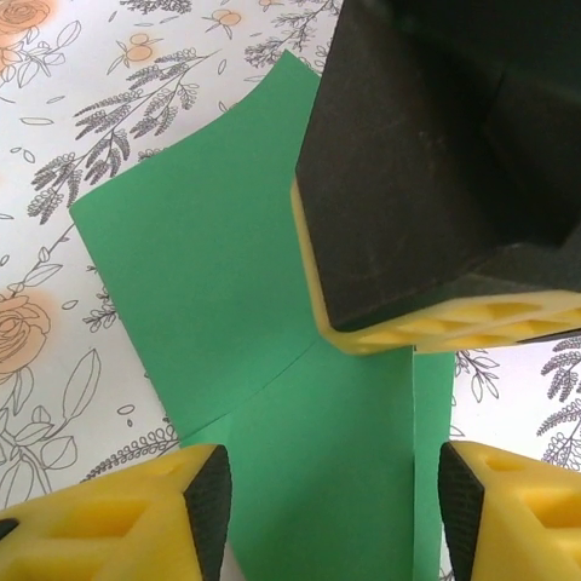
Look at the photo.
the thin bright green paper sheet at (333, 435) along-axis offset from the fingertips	28 mm.
